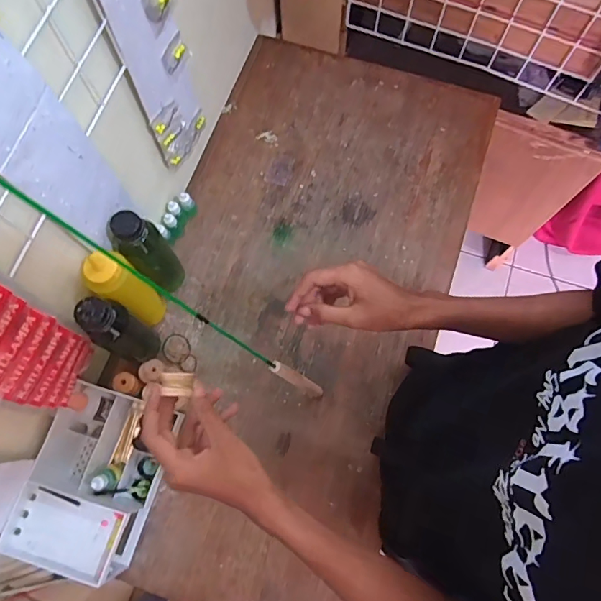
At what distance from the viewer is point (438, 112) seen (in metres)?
0.873

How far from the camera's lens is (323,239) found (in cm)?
79.7

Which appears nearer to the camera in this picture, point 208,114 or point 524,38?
point 208,114

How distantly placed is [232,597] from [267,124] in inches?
30.96

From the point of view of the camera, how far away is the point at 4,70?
388 millimetres

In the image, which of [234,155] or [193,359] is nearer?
[193,359]

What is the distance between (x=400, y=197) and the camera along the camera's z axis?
81.9 centimetres

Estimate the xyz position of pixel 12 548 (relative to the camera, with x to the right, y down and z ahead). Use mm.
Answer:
(-367, 317, 561)

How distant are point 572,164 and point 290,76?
25.44 inches

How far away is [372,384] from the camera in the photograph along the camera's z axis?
2.330ft

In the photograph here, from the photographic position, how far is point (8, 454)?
54.0 cm

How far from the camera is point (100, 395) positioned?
0.623m

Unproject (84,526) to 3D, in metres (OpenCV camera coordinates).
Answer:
(-0.281, 0.294, 0.572)

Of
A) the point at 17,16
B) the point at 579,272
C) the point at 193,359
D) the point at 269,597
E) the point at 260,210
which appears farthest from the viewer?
the point at 579,272

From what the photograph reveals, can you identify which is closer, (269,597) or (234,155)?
(269,597)

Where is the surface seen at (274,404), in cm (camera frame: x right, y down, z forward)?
(-4.1, 16.6, 70.7)

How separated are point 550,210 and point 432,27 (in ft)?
1.879

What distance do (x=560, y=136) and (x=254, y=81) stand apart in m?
0.647

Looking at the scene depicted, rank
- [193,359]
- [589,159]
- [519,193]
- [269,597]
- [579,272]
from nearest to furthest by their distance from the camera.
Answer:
[269,597] < [193,359] < [589,159] < [519,193] < [579,272]

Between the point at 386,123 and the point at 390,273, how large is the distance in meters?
0.300

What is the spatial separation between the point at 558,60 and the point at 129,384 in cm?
92.8

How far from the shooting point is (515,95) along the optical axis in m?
0.950

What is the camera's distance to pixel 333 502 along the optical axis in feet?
2.147
